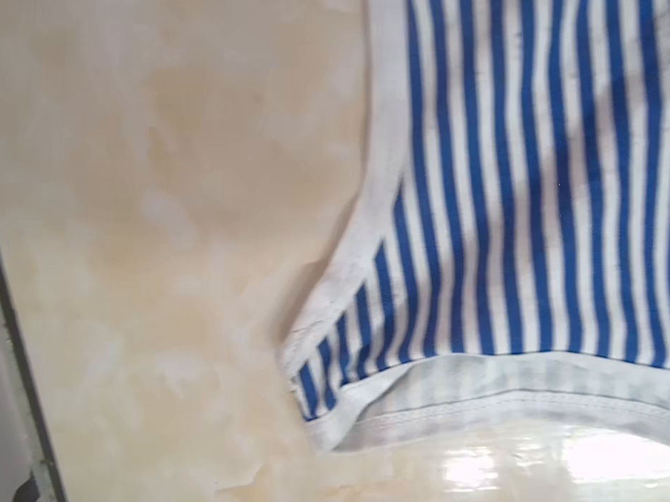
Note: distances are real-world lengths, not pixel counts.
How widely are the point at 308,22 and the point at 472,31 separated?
0.054 meters

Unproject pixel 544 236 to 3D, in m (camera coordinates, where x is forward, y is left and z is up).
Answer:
(0.154, -0.071, 0.005)

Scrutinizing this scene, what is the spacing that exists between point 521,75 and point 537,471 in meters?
0.131

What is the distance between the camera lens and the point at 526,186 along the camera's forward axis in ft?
0.504

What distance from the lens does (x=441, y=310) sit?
166 mm

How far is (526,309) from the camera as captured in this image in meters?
0.159

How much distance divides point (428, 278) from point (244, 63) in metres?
0.094

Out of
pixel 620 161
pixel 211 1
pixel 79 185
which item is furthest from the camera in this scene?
pixel 79 185

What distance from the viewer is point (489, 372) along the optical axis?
165 millimetres

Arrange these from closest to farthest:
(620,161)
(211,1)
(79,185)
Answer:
1. (620,161)
2. (211,1)
3. (79,185)

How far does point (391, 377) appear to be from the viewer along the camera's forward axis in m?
0.175

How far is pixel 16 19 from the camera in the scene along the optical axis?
19.0 centimetres

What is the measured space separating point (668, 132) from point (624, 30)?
0.032 m

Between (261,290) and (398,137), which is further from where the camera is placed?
(261,290)

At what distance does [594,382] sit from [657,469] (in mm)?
38

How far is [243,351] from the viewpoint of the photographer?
18.8cm

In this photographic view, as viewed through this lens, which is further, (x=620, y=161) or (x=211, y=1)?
(x=211, y=1)

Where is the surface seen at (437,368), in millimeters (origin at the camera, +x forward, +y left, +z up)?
(170, -38, -40)

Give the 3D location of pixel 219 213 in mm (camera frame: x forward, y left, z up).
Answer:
(182, 41, 13)

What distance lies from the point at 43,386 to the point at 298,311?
11.8 cm

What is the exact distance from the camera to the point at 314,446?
187 millimetres

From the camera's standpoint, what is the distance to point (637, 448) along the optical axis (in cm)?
15.6

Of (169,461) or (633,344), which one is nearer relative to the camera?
(633,344)
